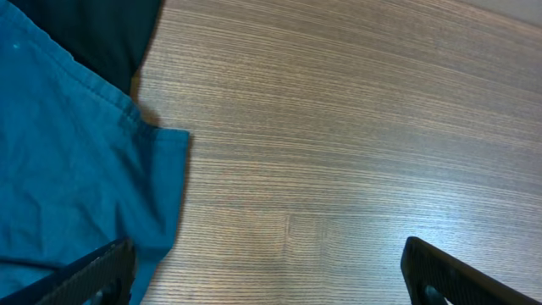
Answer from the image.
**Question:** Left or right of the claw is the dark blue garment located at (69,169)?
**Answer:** left

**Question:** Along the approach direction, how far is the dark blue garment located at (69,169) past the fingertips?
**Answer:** 0.111 m

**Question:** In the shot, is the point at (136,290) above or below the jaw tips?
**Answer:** below

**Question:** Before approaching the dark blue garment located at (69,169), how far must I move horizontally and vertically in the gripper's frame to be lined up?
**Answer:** left by 0.154 m and down by 0.031 m

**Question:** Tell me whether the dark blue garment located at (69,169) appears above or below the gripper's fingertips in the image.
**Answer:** above

